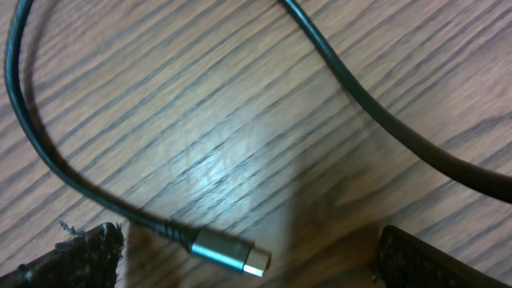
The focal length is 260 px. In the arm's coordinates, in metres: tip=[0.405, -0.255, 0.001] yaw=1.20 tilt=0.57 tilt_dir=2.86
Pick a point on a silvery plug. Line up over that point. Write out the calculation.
Silvery plug: at (233, 255)
Where the gripper would land: (254, 233)
Error right in the picture ≈ -0.008 m
Error up in the picture ≈ -0.007 m
Picture right, in the arm's axes = (cos(yaw), sin(yaw)) = (cos(1.20), sin(1.20)) = (0.362, 0.932)
Picture up, in the arm's axes = (-sin(yaw), cos(yaw)) = (-0.932, 0.362)
Move = error right * picture right + error up * picture up = -0.008 * (0.362, 0.932) + (-0.007) * (-0.932, 0.362) = (0.004, -0.010) m
New position = tip + move = (0.405, -0.255) + (0.004, -0.010) = (0.409, -0.265) m
Distance to move = sqrt(0.004^2 + (-0.010)^2) = 0.011 m
Lined up before the move (within 0.02 m)? 0.011 < 0.02, so yes
